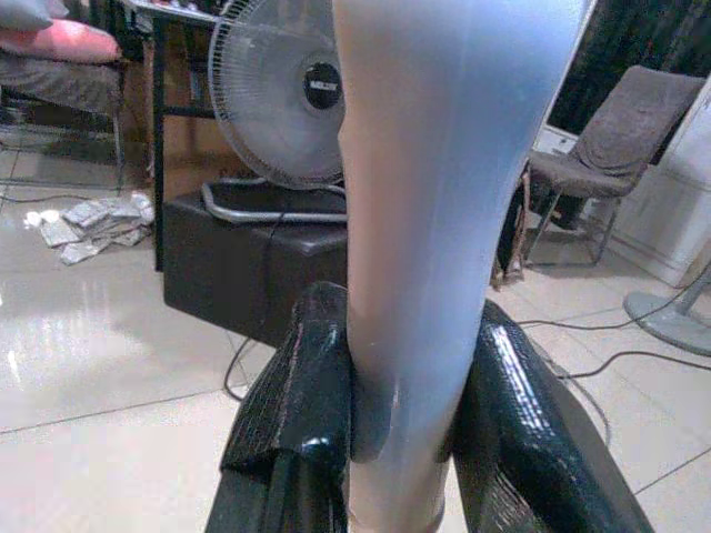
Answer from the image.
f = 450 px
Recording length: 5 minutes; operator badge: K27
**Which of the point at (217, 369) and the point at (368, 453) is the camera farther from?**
the point at (217, 369)

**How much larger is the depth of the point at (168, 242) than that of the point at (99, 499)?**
312 millimeters

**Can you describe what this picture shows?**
A black gripper holds a pale, translucent object up close in a room with a light tiled floor, chairs and other furniture.

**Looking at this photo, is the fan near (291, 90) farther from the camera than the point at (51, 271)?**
no

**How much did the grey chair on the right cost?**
The photo can't tell me its price.

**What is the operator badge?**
K27

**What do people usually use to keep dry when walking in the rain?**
An umbrella

